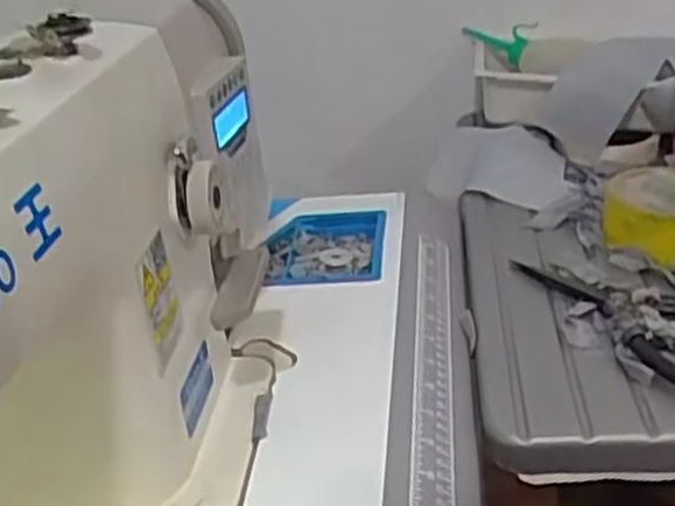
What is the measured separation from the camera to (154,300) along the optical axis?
17.56 inches

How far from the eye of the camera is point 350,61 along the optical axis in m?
0.994

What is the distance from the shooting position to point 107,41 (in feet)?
1.496

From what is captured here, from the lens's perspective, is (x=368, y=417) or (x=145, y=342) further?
(x=368, y=417)

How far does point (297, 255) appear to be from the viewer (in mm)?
699

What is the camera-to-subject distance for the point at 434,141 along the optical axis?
1163 mm

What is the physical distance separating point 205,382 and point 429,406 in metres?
0.129

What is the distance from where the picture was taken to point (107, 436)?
431mm

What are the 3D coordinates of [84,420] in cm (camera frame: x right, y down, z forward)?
(-11.7, 7.7, 41.8)

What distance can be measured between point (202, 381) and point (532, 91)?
46.8 centimetres

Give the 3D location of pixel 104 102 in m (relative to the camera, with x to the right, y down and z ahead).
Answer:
(-0.108, -0.070, 0.420)

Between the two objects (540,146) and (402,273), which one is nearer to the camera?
(402,273)

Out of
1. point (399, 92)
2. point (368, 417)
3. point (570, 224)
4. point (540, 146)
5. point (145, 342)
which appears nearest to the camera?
point (145, 342)

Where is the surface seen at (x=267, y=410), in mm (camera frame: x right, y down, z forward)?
(-41, 92, 530)

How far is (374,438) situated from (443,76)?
2.134 feet

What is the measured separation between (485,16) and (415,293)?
15.89 inches

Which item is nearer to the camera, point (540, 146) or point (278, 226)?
point (278, 226)

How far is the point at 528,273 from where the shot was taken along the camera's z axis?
675 mm

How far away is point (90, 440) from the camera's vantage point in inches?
16.91

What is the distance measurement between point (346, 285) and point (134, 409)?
0.242 meters

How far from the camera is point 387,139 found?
1.115m

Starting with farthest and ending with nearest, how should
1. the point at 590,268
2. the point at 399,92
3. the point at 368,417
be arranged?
the point at 399,92 → the point at 590,268 → the point at 368,417

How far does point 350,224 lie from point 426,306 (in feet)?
0.467
